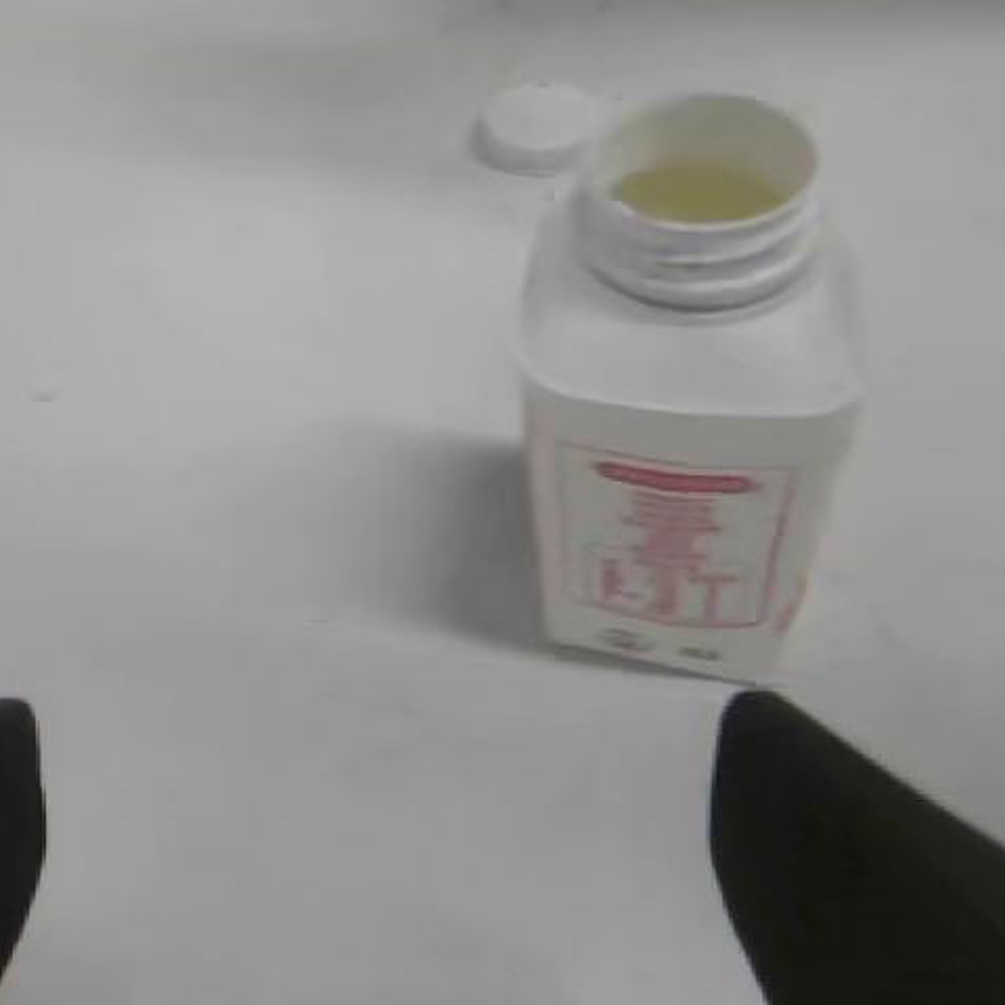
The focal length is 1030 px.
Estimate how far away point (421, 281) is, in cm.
32.8
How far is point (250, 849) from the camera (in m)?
0.223
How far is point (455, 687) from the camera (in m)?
0.238
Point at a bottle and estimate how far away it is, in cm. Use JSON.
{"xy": [691, 356], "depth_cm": 16.7}
